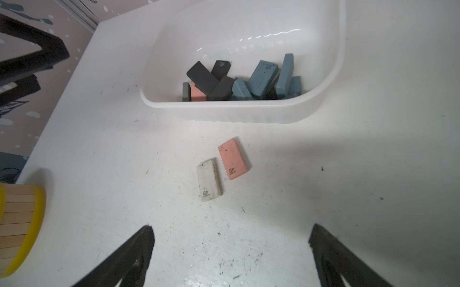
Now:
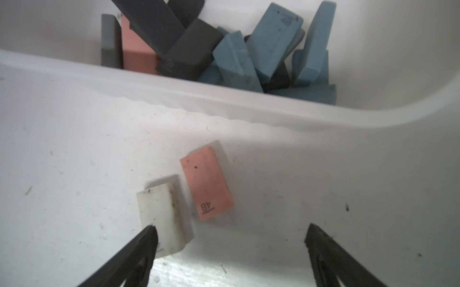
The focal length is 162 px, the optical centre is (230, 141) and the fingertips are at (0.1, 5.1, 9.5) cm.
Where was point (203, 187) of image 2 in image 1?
[229, 160]
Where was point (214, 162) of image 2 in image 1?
[235, 146]
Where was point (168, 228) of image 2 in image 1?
[212, 183]
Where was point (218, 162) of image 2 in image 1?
[238, 146]
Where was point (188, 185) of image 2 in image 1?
[222, 161]
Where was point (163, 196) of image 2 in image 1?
[209, 166]
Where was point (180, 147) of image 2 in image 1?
[218, 142]
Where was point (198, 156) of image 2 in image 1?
[227, 144]
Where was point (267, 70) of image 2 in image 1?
[257, 92]
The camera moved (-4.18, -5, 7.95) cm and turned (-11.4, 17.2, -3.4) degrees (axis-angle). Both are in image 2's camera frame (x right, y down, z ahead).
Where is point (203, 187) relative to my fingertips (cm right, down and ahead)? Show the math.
Same point in image 1: (229, 160)
Lens distortion: small
Without the rotation = (229, 160) rotated by (11.4, -17.2, 3.4) degrees = (178, 126)
Shift in y = 126 - 187 = -61 px
Pixels from centre = 126 - 141 = -15 px
Depth = (focal length * move down - pixels from centre * move ahead) / shift = (162 * (-5) - (-15) * 7.95) / (-61) = (-810 - (-119.25)) / (-61) = -690.75 / (-61) = 11.3 cm
Right of the camera ~ -1.9 cm
Down from the camera ~ 3.0 cm
Offset = (right, down, depth) - fingertips = (-1.9, 3.0, 11.3) - (0.1, 5.1, 9.5) = (-2.0, -2.1, 1.8) cm
Between the fingers? no
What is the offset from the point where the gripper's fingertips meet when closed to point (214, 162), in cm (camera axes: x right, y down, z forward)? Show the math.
Same point in image 1: (235, 146)
Lens distortion: small
Without the rotation = (235, 146) rotated by (11.4, -17.2, 3.4) degrees = (186, 112)
Shift in y = 112 - 162 = -50 px
Pixels from centre = 112 - 141 = -29 px
Depth = (focal length * move down - pixels from centre * move ahead) / shift = (162 * (-5) - (-29) * 7.95) / (-50) = (-810 - (-230.55)) / (-50) = -579.45 / (-50) = 11.6 cm
Right of the camera = (x - centre x) * depth / focal length = (214 - 230) * 11.6 / 162 = -1.1 cm
Down from the camera = (y - centre y) * depth / focal length = (162 - 141) * 11.6 / 162 = 1.5 cm
Offset = (right, down, depth) - fingertips = (-1.1, 1.5, 11.6) - (0.1, 5.1, 9.5) = (-1.2, -3.6, 2.1) cm
Between the fingers? no
